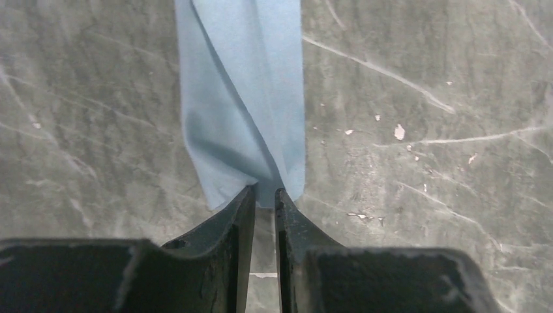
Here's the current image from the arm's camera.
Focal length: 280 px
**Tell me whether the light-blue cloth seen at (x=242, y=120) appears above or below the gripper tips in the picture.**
Above

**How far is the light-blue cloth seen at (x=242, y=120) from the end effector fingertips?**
Approximately 0.039 meters

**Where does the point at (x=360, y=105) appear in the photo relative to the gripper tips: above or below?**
Above

